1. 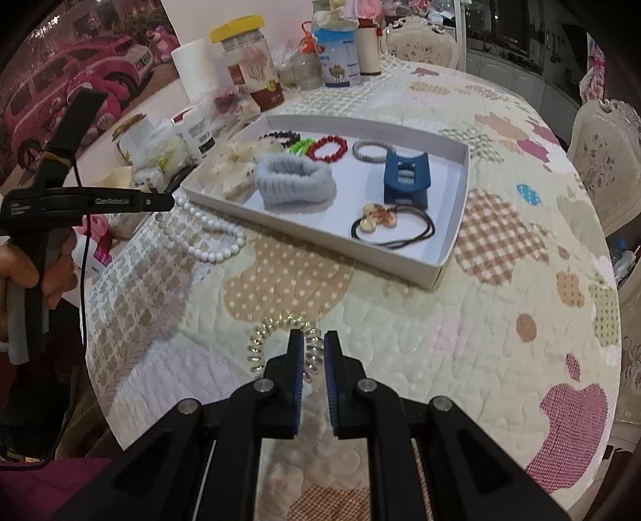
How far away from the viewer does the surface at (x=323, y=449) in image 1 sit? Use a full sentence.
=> In camera coordinates, the surface at (x=323, y=449) in image 1 has a depth of 139 mm.
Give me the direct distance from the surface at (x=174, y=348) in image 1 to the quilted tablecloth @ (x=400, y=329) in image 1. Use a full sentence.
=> The estimated distance from the quilted tablecloth @ (x=400, y=329) in image 1 to the surface at (x=174, y=348) in image 1 is 204 mm.
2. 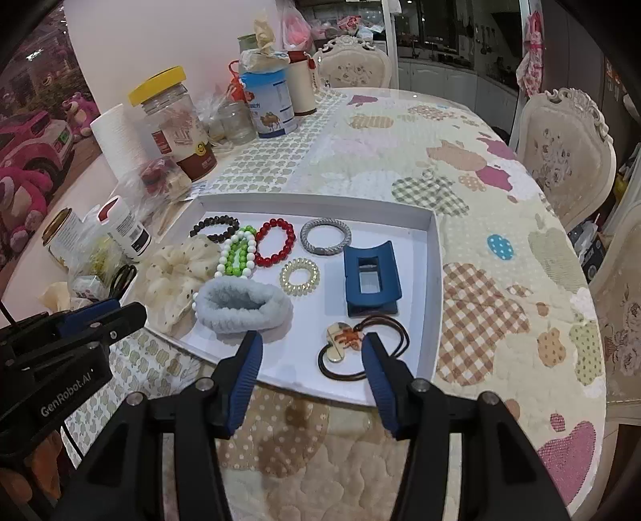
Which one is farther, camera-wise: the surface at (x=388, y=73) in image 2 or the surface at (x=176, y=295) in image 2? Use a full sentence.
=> Of the surface at (x=388, y=73) in image 2 and the surface at (x=176, y=295) in image 2, the one sitting further away is the surface at (x=388, y=73) in image 2.
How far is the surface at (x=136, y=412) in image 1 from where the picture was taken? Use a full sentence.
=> Measured from the camera, the surface at (x=136, y=412) in image 1 is 172 mm away.
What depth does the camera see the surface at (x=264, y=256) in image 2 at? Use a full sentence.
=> Relative to the camera, the surface at (x=264, y=256) in image 2 sits at a depth of 283 mm.
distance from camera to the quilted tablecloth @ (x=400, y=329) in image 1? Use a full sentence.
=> As far as I can tell, the quilted tablecloth @ (x=400, y=329) in image 1 is 174 mm from the camera.
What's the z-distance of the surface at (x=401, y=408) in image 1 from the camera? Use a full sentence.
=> From the lens, the surface at (x=401, y=408) in image 1 is about 64 mm away.
